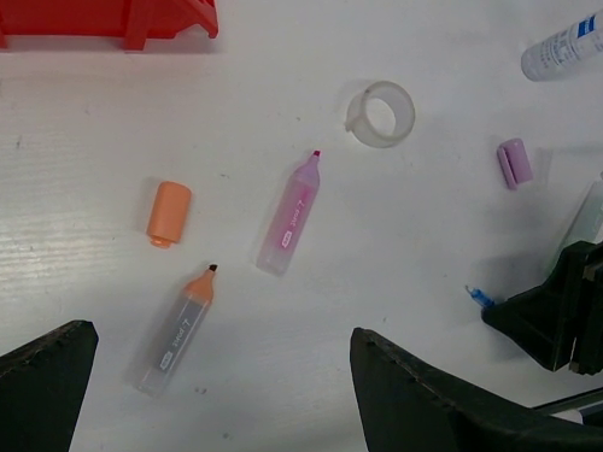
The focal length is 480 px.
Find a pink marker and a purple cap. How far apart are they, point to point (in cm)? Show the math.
Pink marker: pixel (288, 223), depth ≈ 35.7 cm
Purple cap: pixel (513, 157), depth ≈ 41.9 cm
Offset across the image ≈ 21.8 cm
Depth offset = 41.9 − 35.7 = 6.2 cm
Straight-line distance = √(offset across the image² + depth offset²) = √(21.8² + 6.2²) = 22.7 cm
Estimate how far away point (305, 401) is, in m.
0.375
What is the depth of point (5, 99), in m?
0.309
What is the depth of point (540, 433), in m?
0.064
